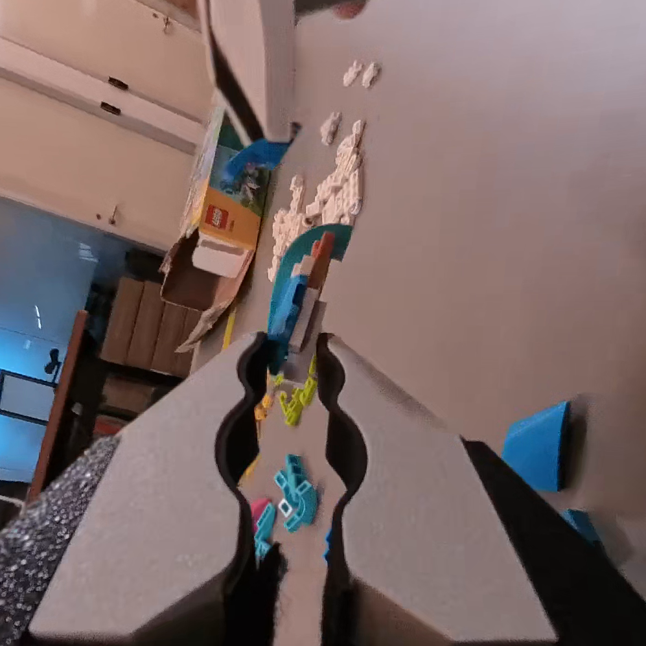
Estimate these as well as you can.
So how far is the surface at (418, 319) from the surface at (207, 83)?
Roughly 5.16 m.
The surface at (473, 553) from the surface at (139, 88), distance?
Roughly 5.12 m.
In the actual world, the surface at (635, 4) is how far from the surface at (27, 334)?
Roughly 4.10 m.
